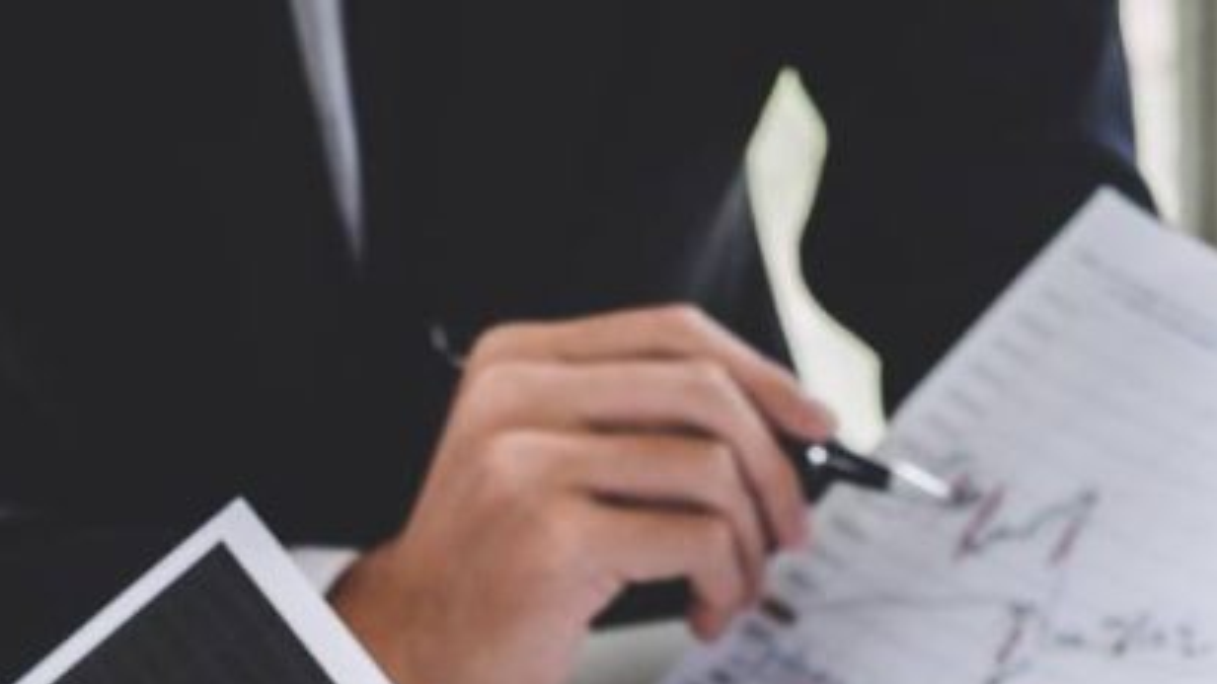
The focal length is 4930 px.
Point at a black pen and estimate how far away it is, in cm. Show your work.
Position in the image: (798, 448)
Opposite edges: (427, 344), (960, 501)
Span in pixels = sqrt((960 - 427)**2 + (501 - 344)**2) = 556 px
Real span ~ 14.4 cm
Depth = focal length * real span / span in pixels = 4930 * 14.4 / 556 = 127.7 cm
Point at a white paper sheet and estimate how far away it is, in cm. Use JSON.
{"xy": [1209, 617], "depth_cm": 121.3}
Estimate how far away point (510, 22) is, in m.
1.44
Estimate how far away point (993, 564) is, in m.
1.26
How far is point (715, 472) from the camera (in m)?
1.26
